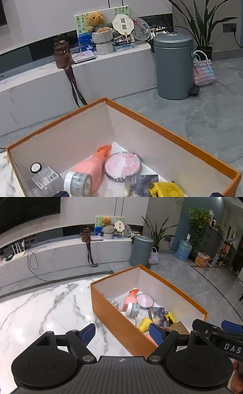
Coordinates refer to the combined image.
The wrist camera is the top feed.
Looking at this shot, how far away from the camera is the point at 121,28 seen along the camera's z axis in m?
1.516

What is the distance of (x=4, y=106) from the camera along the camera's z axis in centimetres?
131.9

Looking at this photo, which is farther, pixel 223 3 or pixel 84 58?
pixel 223 3

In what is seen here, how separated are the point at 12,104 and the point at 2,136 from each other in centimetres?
24.6

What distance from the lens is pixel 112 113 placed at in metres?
0.438

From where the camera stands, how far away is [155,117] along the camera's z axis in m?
1.279

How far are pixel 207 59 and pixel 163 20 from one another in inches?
18.31

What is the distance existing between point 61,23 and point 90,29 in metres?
0.234

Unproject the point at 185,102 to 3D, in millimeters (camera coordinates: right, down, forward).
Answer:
(398, 22, 1371)

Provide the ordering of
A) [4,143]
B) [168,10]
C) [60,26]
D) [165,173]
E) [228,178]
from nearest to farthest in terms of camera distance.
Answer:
[228,178]
[165,173]
[4,143]
[60,26]
[168,10]

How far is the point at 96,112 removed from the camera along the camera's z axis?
434mm

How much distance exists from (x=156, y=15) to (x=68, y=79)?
0.826 meters

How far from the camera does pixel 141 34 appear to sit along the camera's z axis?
1579 millimetres

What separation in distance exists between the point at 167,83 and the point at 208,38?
58.1 centimetres

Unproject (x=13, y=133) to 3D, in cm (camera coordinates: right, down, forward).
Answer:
(-73.5, 20.9, 138.5)

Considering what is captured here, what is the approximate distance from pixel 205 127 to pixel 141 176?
34.32 inches

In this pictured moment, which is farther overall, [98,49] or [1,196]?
[98,49]

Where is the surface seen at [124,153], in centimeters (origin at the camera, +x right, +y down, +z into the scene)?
(0.4, 10.7, 43.3)

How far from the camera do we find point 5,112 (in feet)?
4.387

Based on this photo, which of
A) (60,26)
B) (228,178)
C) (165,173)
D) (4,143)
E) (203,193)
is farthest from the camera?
(60,26)

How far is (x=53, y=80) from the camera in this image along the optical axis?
1366mm

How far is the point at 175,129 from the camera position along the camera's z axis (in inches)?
45.33

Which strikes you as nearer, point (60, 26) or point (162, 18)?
point (60, 26)
